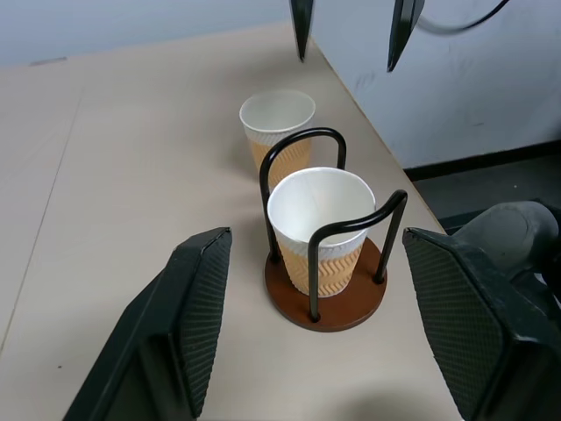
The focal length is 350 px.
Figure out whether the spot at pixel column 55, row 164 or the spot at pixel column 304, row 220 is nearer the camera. spot at pixel column 304, row 220
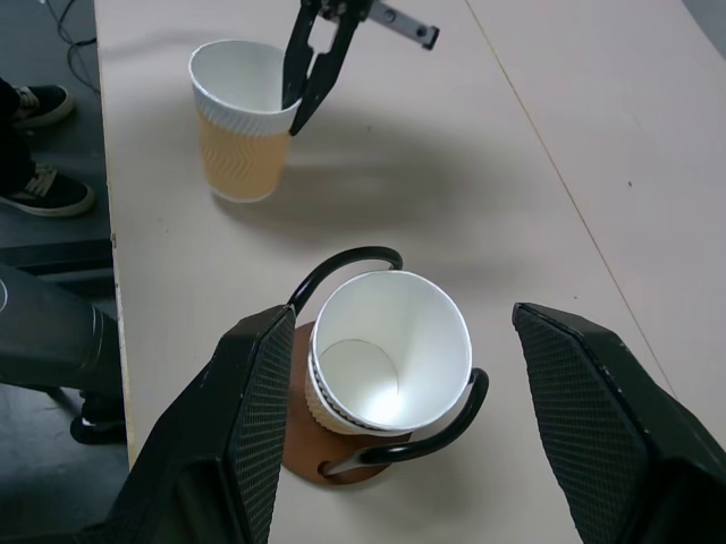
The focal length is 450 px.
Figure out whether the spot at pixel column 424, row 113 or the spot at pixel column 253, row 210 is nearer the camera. spot at pixel column 253, row 210
